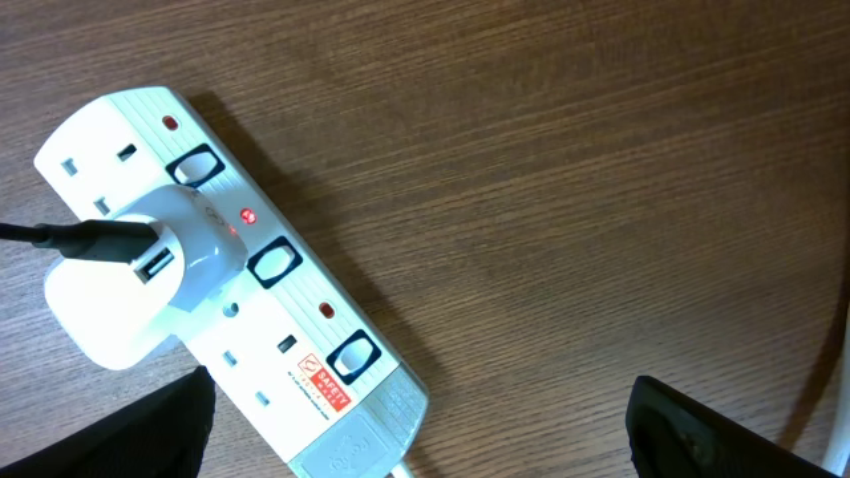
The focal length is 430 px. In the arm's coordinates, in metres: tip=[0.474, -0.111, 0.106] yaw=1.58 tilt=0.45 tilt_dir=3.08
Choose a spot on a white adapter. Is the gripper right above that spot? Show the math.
White adapter: at (323, 387)
Where the gripper would land: (413, 313)
Offset right in the image ≈ -0.039 m
Offset up in the image ≈ -0.028 m
Image right, in the arm's axes = (cos(yaw), sin(yaw)) = (cos(1.58), sin(1.58)) = (-0.009, 1.000)
Image up, in the arm's axes = (-sin(yaw), cos(yaw)) = (-1.000, -0.009)
Move = offset right × image right + offset up × image up = -0.039 × (-0.009, 1.000) + (-0.028) × (-1.000, -0.009) = (0.028, -0.039) m
New position = tip + move = (0.474, -0.111) + (0.028, -0.039) = (0.502, -0.150) m
Distance to move = √(0.028² + (-0.039)²) = 0.048 m
Lined up (within 0.02 m)? 0.048 ≥ 0.02, so no
